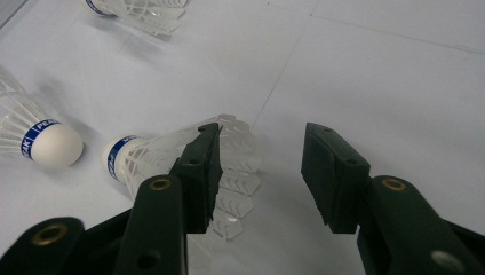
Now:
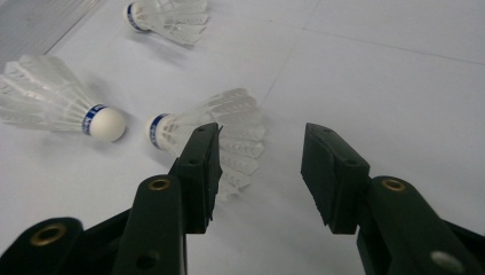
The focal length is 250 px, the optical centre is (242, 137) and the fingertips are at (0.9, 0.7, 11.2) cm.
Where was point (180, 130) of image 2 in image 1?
[149, 156]
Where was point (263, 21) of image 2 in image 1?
[259, 3]
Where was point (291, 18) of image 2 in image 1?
[294, 0]
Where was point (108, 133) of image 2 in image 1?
[58, 157]
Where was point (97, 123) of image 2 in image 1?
[42, 145]
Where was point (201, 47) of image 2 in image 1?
[180, 38]
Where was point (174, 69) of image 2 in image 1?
[146, 67]
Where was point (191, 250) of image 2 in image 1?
out of view
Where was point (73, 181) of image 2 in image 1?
[18, 218]
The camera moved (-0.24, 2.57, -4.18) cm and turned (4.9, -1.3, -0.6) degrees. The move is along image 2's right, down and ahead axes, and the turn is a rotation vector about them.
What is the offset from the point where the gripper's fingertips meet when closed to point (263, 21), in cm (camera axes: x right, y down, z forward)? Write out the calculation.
Same point in image 1: (259, 3)
Lens distortion: small
With the camera's turn undone = (259, 3) rotated by (-4.9, 1.3, 0.6) degrees = (265, 29)
Disparity in y = 29 - 21 = 8 px, too small to triangulate
Depth ≈ 22.4 cm
Right of the camera = (x - centre x) · depth / focal length = (263 - 242) · 22.4 / 250 = 1.9 cm
Down from the camera = (y - centre y) · depth / focal length = (21 - 137) · 22.4 / 250 = -10.4 cm
Offset = (right, down, depth) - fingertips = (1.9, -10.4, 22.4) - (0.9, 0.7, 11.2) = (1.0, -11.1, 11.2) cm
Would closing now pinch that exact spot? no
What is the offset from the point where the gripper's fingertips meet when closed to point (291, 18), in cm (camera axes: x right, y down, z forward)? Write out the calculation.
Same point in image 1: (294, 0)
Lens distortion: small
With the camera's turn undone = (294, 0) rotated by (-4.9, 1.3, 0.6) degrees = (299, 27)
Disparity in y = 27 - 18 = 9 px, too small to triangulate
Depth ≈ 21.9 cm
Right of the camera = (x - centre x) · depth / focal length = (291 - 242) · 21.9 / 250 = 4.3 cm
Down from the camera = (y - centre y) · depth / focal length = (18 - 137) · 21.9 / 250 = -10.4 cm
Offset = (right, down, depth) - fingertips = (4.3, -10.4, 21.9) - (0.9, 0.7, 11.2) = (3.4, -11.1, 10.7) cm
Would closing now pinch that exact spot? no
